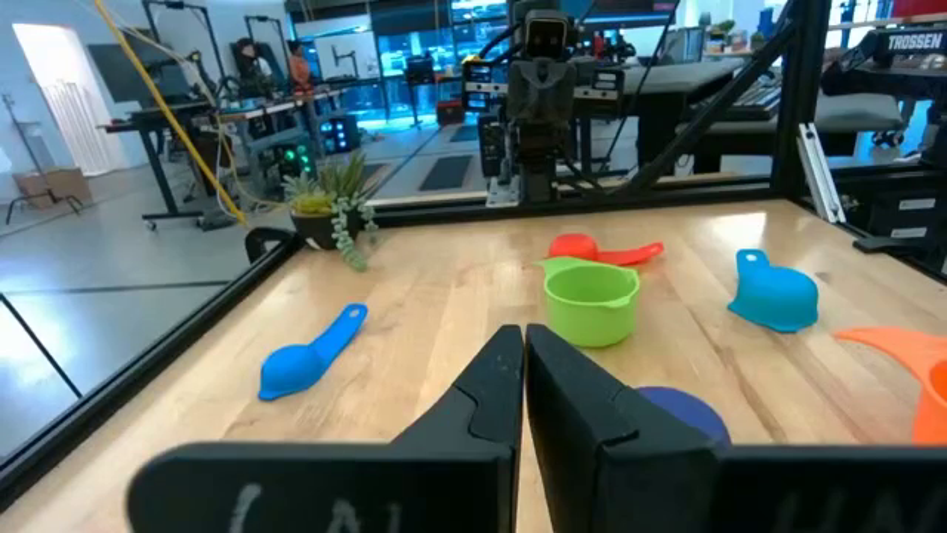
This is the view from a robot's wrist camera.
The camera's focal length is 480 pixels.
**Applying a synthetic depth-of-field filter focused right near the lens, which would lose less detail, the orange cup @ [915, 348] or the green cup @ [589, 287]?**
the orange cup

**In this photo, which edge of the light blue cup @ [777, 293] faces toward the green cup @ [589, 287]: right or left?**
left

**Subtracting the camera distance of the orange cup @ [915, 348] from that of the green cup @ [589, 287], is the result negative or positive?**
positive

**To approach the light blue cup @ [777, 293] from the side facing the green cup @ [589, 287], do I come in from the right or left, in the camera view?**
left

